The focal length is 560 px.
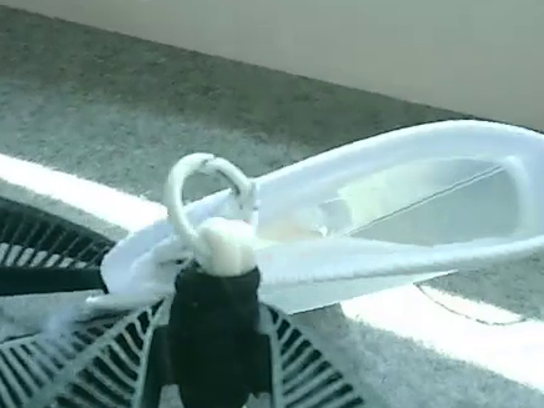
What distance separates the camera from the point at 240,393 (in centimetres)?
11.7

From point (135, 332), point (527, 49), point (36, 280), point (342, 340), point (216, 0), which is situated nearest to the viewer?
point (135, 332)

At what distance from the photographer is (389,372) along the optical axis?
30.4 cm

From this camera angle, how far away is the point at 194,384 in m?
0.114

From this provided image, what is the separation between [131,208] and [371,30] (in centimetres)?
26.9

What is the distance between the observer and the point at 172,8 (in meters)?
0.553

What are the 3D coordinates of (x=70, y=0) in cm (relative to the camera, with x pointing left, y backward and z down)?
(21.2, -58.7, -21.4)

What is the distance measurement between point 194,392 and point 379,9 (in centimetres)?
44.0

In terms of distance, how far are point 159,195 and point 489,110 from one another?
0.307 metres

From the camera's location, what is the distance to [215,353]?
11.2cm

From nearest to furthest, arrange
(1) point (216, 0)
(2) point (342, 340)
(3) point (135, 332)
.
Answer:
(3) point (135, 332)
(2) point (342, 340)
(1) point (216, 0)

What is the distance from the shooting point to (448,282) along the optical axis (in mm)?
356

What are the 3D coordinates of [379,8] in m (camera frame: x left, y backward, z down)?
(-0.092, -0.488, -0.168)

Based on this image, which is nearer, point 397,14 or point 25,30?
point 397,14

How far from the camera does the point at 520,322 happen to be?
1.102 feet

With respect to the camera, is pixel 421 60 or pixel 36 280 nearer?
pixel 36 280

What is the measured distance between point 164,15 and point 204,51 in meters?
0.052

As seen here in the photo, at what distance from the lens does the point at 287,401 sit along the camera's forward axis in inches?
3.55

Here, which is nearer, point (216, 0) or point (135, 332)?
point (135, 332)

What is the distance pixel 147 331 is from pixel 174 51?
50.0cm

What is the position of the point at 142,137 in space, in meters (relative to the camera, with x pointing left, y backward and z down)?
(0.106, -0.455, -0.054)

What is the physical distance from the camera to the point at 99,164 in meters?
0.425

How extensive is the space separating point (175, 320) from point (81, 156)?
13.66 inches
